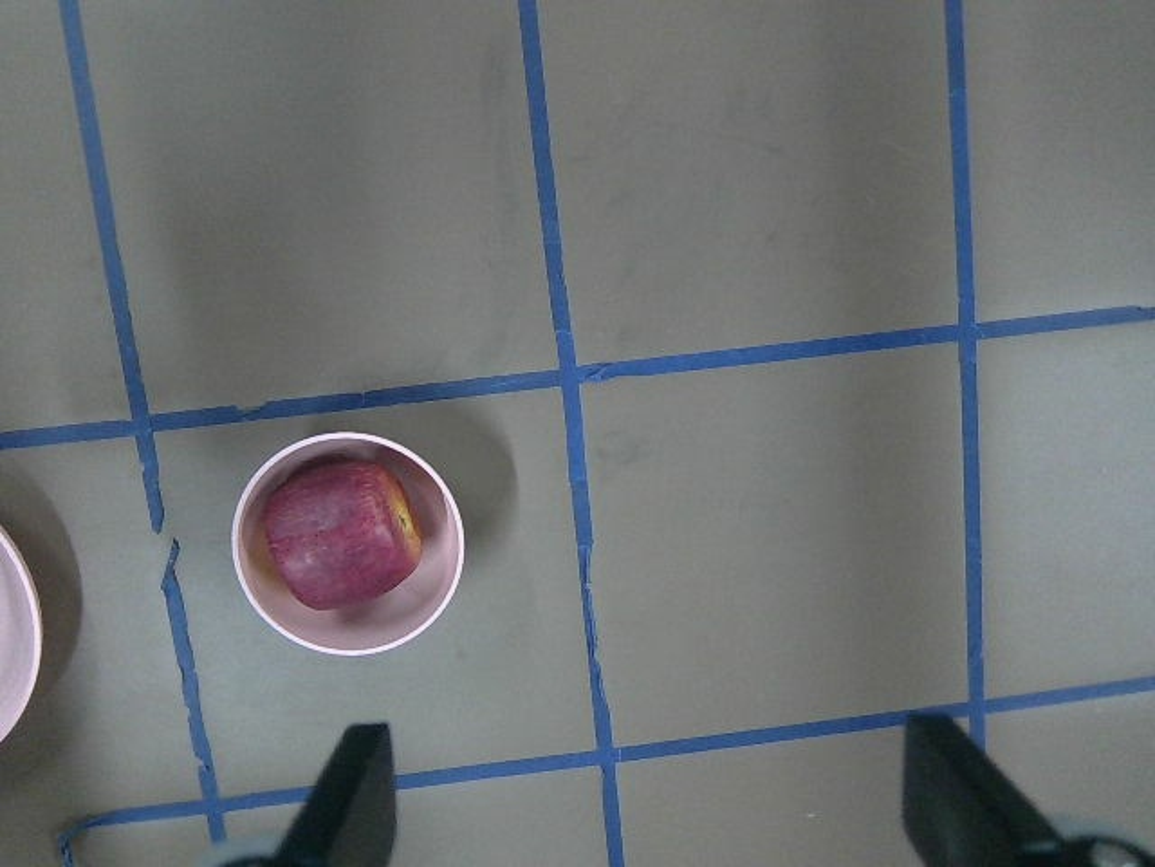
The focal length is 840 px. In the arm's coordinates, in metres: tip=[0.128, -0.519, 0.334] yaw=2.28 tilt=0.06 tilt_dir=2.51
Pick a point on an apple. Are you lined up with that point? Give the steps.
Apple: pixel (343, 533)
Going straight down, the gripper lands at: (572, 484)
Gap right in the picture: about -0.120 m
Gap up in the picture: about -0.013 m
Picture right, in the arm's axes = (cos(yaw), sin(yaw)) = (cos(2.28), sin(2.28)) = (-0.651, 0.759)
Picture up, in the arm's axes = (-sin(yaw), cos(yaw)) = (-0.759, -0.651)
Move = gap right * picture right + gap up * picture up = -0.120 * (-0.651, 0.759) + (-0.013) * (-0.759, -0.651) = (0.088, -0.083) m
Goal = tip + move = (0.128, -0.519) + (0.088, -0.083) = (0.216, -0.602) m
Distance to move = sqrt(0.088^2 + (-0.083)^2) = 0.121 m
Lined up (within 0.02 m)? 0.121 >= 0.02, so no
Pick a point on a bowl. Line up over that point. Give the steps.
Bowl: pixel (387, 622)
Going straight down, the gripper lands at: (572, 484)
Gap right in the picture: about -0.103 m
Gap up in the picture: about -0.067 m
Picture right, in the arm's axes = (cos(yaw), sin(yaw)) = (cos(2.28), sin(2.28)) = (-0.651, 0.759)
Picture up, in the arm's axes = (-sin(yaw), cos(yaw)) = (-0.759, -0.651)
Move = gap right * picture right + gap up * picture up = -0.103 * (-0.651, 0.759) + (-0.067) * (-0.759, -0.651) = (0.118, -0.035) m
Goal = tip + move = (0.128, -0.519) + (0.118, -0.035) = (0.246, -0.554) m
Distance to move = sqrt(0.118^2 + (-0.035)^2) = 0.123 m
Lined up before moving (within 0.02 m)? 0.123 >= 0.02, so no
